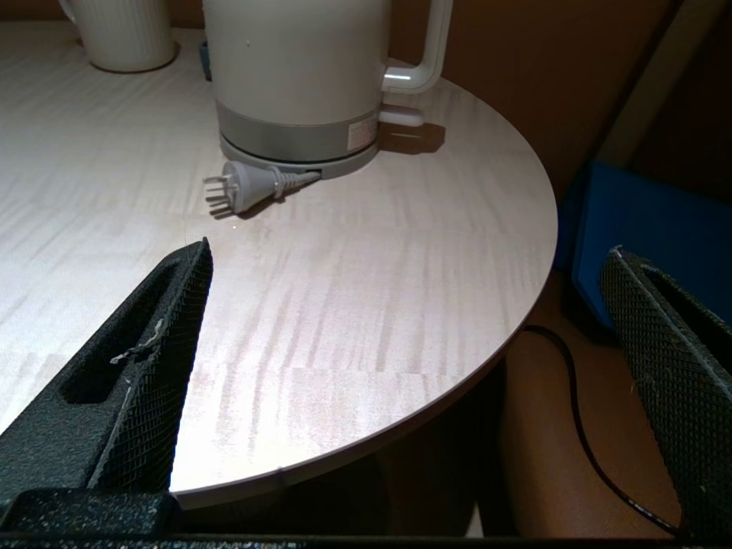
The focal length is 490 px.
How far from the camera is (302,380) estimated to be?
0.877ft

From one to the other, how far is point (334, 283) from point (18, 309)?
0.189m

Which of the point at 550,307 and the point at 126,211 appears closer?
the point at 126,211

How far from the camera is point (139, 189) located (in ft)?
1.259

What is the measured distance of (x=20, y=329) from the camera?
280 millimetres

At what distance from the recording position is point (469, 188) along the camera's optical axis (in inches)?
15.97

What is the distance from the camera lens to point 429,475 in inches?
31.38

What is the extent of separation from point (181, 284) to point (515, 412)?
60.6 centimetres

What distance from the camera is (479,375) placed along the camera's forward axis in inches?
11.20

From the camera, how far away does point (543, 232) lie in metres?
0.365

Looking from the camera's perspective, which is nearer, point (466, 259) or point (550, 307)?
point (466, 259)

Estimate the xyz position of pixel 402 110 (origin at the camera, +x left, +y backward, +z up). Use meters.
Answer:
(-0.031, -0.414, 0.140)

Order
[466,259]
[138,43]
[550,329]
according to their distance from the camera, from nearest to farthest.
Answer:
[466,259] < [138,43] < [550,329]

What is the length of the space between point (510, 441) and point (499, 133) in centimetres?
38.9

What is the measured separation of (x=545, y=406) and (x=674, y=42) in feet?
1.690

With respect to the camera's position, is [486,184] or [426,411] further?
[486,184]

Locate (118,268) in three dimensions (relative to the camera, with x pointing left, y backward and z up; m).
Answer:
(0.162, -0.320, 0.004)

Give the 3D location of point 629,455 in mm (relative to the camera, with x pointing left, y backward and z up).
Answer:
(-316, -577, -218)

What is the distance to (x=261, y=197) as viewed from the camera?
0.364 m

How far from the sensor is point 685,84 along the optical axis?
67.3 cm

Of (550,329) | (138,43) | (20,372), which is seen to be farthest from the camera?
(550,329)

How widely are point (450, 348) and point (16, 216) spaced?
12.59 inches

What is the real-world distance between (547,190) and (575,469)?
35.0 centimetres
